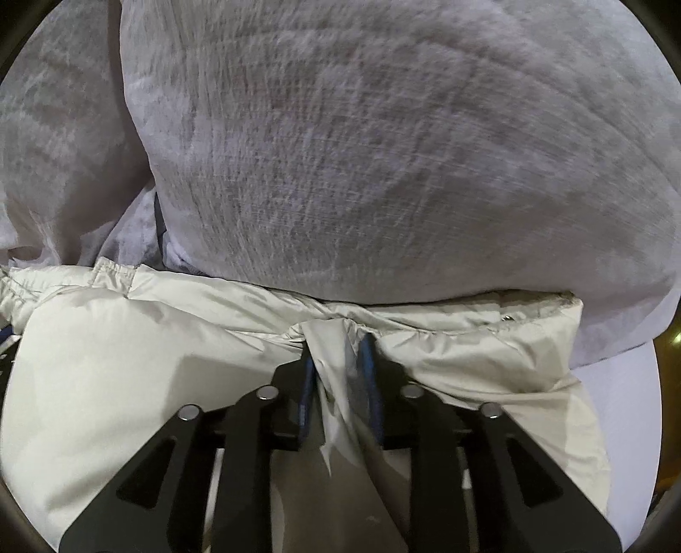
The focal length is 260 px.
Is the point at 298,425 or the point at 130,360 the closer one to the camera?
the point at 298,425

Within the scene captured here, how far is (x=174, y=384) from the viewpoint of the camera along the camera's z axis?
0.099 metres

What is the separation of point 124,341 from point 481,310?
7.67 inches

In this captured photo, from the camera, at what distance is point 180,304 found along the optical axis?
12.8 centimetres

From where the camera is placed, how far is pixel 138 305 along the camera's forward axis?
0.122 metres

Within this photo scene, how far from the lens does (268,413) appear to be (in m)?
0.066

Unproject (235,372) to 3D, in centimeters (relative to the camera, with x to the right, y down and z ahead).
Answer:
(-4.7, 4.5, 10.7)

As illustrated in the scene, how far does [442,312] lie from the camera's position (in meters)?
0.119

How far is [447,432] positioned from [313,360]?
57mm

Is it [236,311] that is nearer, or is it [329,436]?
[329,436]

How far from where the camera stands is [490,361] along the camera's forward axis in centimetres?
10.2

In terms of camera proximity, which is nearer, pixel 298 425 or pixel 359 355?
pixel 298 425

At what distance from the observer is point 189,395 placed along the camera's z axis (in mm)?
97

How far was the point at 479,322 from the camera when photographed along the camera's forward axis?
0.117 metres

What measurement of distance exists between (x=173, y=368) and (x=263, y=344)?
0.049m

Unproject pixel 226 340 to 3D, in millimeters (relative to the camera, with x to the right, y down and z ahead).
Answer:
(-54, 32, 114)

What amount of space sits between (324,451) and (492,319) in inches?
3.93
